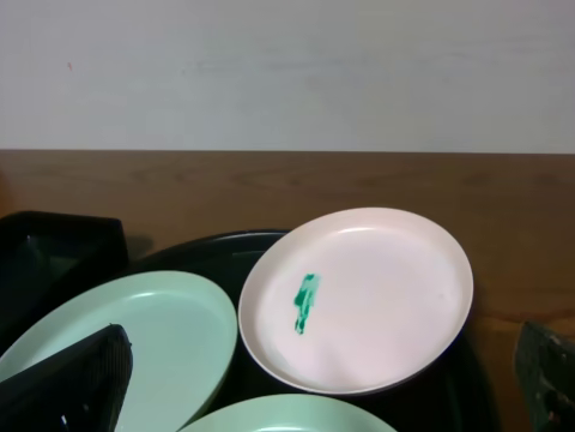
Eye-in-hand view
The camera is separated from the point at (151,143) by 763 mm.
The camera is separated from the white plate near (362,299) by 313 mm.
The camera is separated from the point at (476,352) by 265 mm.
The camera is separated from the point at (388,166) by 547 mm.
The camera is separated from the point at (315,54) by 558 mm.
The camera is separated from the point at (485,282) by 324 mm.
